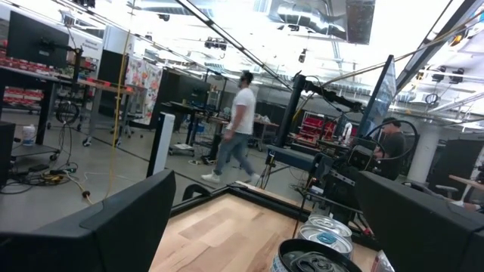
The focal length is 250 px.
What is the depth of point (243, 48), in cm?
485.8
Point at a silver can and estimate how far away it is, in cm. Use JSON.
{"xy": [316, 233], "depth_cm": 24.9}
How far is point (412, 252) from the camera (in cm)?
7.6
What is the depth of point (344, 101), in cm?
133.4
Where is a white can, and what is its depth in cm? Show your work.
Location: (29, 128)
Endpoints: (28, 125), (28, 145)
Span in pixels = 145 - 125 = 20 px
Actual span ≈ 21.1 cm
Distance = focal length * actual span / span in pixels = 250 * 21.1 / 20 = 263.8 cm
